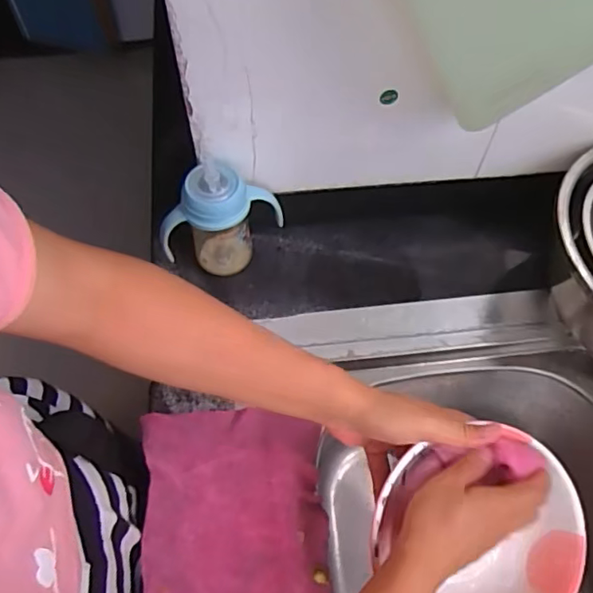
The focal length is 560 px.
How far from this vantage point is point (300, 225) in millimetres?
647

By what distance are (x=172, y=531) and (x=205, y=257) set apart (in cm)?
27.1

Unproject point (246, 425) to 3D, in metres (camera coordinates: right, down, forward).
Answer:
(-0.048, 0.125, 0.543)

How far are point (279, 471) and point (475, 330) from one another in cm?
25.1

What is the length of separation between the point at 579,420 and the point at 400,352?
0.220 m

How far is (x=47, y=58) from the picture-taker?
169.3 centimetres

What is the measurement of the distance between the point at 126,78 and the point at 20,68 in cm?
35.3

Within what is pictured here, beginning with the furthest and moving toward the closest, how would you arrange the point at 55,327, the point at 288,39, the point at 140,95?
the point at 140,95, the point at 288,39, the point at 55,327

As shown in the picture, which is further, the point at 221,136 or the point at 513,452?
the point at 221,136

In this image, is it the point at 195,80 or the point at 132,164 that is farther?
the point at 132,164

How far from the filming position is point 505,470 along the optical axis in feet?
1.457

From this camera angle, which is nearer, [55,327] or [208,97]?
[55,327]

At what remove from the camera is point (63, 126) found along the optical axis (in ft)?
5.812

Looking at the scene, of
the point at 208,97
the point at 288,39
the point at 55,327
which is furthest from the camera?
the point at 208,97

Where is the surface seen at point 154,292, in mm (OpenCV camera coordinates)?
(-101, -3, 400)

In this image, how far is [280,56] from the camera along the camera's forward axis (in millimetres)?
460

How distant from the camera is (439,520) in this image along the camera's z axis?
39.9 centimetres

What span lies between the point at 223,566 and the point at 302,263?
0.321 metres

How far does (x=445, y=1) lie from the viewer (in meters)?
0.395

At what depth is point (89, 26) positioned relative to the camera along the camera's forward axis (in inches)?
62.66

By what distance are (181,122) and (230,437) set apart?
0.420m

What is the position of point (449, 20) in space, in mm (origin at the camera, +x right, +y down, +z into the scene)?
(112, -202, 411)

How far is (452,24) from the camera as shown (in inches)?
16.35
